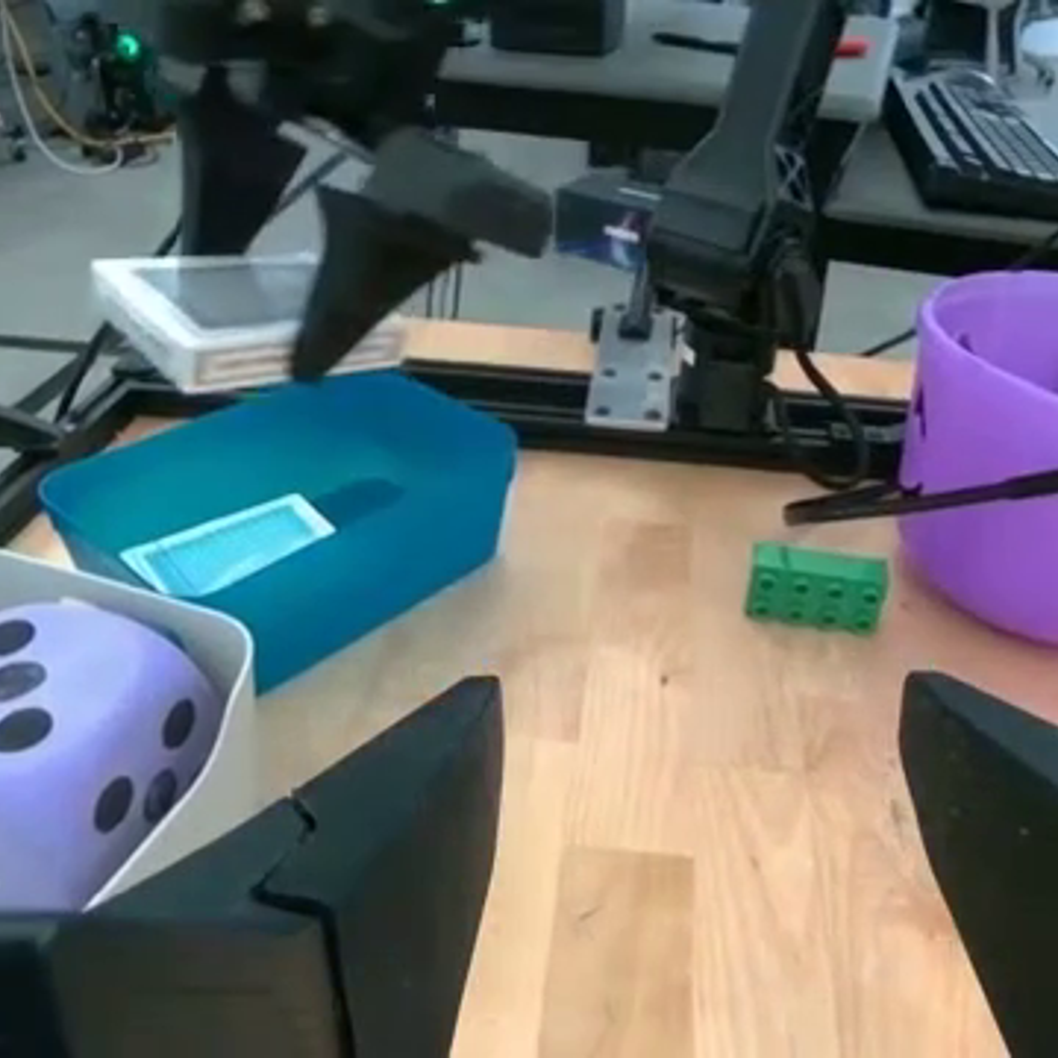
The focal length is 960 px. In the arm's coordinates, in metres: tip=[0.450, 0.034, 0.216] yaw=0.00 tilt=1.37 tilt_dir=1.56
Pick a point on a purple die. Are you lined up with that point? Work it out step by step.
Purple die: at (24, 753)
Spot straight below the gripper: below the image
Gap right in the image ≈ -0.170 m
Gap up in the image ≈ 0.114 m
Image right, in the arm's axes = (cos(yaw), sin(yaw)) = (cos(0.00), sin(0.00)) = (1.000, 0.000)
Image up, in the arm's axes = (-sin(yaw), cos(yaw)) = (0.000, 1.000)
Move = gap right * image right + gap up * image up = -0.170 * (1.000, 0.000) + 0.114 * (0.000, 1.000) = (-0.170, 0.114) m
Target = tip + move = (0.450, 0.034) + (-0.170, 0.114) = (0.280, 0.148) m
Length of the move = sqrt((-0.170)^2 + 0.114^2) = 0.205 m
Lined up (within 0.02 m)? 0.205 >= 0.02, so no
